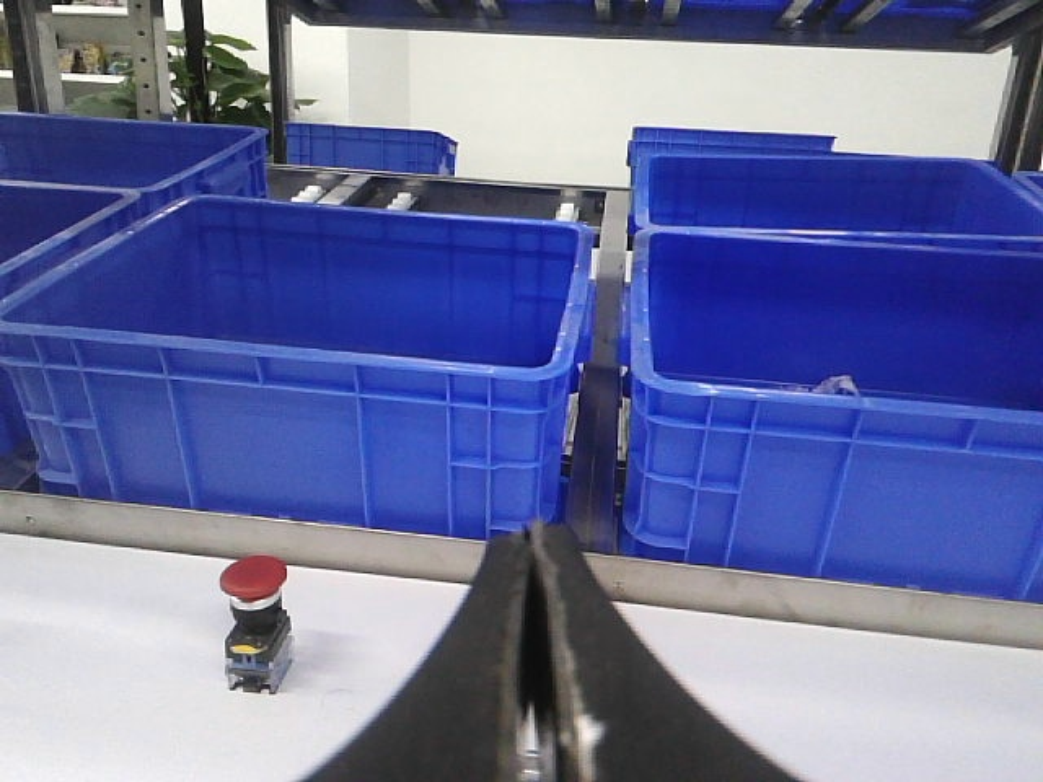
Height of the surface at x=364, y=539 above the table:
2.5 cm.
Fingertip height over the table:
29.2 cm.
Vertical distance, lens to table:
36.4 cm.
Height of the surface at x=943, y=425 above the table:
16.4 cm.
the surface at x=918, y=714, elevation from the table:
0.0 cm.
